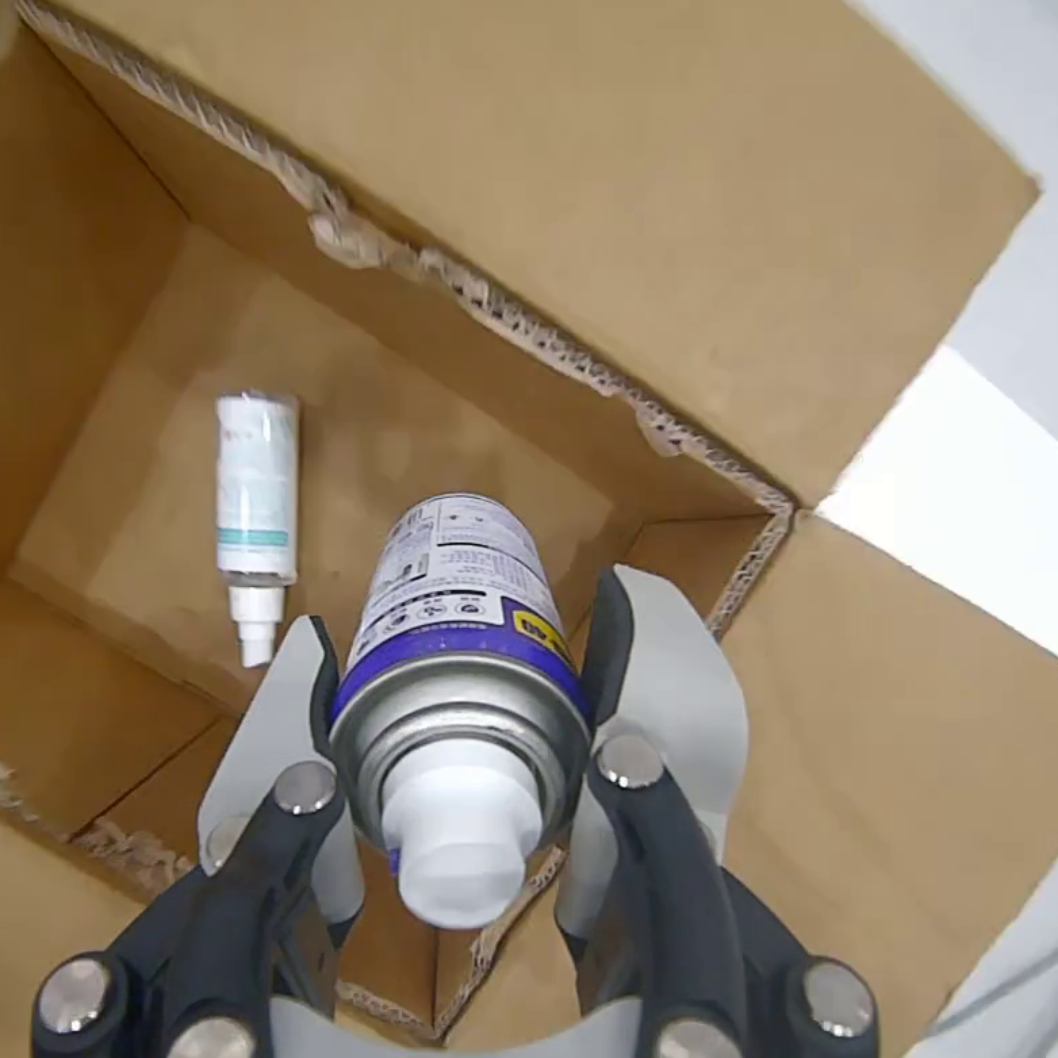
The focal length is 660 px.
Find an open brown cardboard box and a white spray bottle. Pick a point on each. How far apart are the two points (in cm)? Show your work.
Open brown cardboard box: pixel (585, 148), depth ≈ 19.1 cm
White spray bottle: pixel (256, 494), depth ≈ 31.5 cm
Gap across the image ≈ 17.0 cm
Depth gap = 31.5 - 19.1 = 12.4 cm
Total distance = sqrt(gap across the image^2 + depth gap^2) = sqrt(17.0^2 + 12.4^2) = 21.0 cm
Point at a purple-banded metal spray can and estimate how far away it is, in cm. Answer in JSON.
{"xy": [451, 706], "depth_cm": 9.5}
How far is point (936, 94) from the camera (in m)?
0.189
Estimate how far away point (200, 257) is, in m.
0.333
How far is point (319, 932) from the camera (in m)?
0.083
